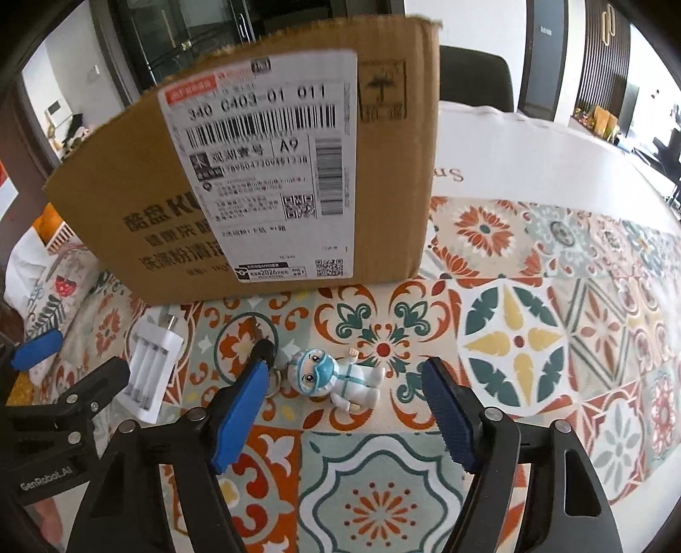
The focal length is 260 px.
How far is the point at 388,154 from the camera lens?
94 mm

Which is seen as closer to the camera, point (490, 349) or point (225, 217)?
point (225, 217)

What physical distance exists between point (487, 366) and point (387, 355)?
0.211 ft

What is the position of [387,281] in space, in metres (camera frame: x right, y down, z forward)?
(0.029, -0.007, 0.172)

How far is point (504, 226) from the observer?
0.638 ft

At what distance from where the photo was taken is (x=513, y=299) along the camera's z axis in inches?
6.26

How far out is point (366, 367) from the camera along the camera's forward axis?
13.8 cm

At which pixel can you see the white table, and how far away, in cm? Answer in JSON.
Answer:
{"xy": [532, 162], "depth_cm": 24.8}

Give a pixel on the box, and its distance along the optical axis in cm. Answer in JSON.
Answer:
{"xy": [273, 179], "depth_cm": 10.1}

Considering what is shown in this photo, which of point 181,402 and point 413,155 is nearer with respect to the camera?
point 413,155

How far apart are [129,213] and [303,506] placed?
0.623ft

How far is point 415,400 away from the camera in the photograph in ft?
0.449

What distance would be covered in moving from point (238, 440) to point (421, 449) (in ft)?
0.319

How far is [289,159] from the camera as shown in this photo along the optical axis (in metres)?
0.094

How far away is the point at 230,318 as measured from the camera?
0.181 m

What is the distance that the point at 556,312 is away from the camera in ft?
0.483

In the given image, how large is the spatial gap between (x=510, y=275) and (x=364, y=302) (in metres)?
0.114

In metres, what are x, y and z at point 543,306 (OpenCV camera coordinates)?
(0.146, 0.010, 0.152)

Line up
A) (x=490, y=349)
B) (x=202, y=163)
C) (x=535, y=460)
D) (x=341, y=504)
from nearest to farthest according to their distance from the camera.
(x=535, y=460), (x=202, y=163), (x=341, y=504), (x=490, y=349)
